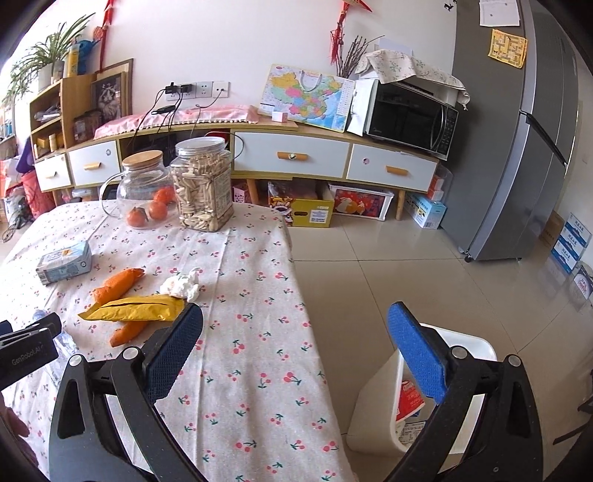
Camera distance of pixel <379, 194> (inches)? 41.8 inches.
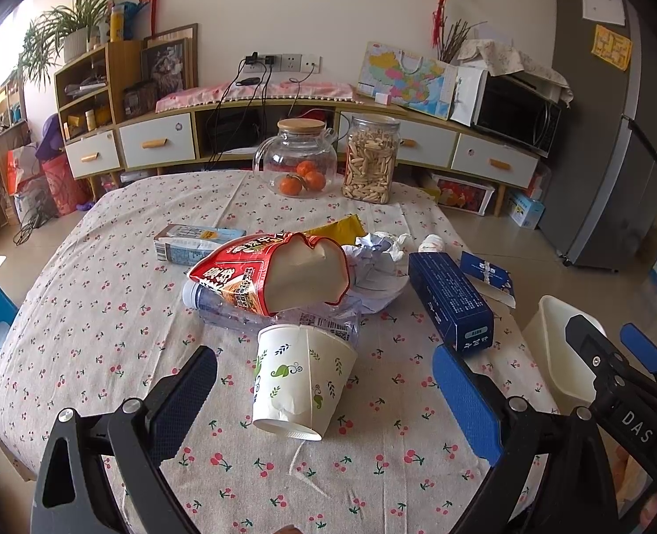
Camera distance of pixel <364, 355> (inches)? 10.0 inches.
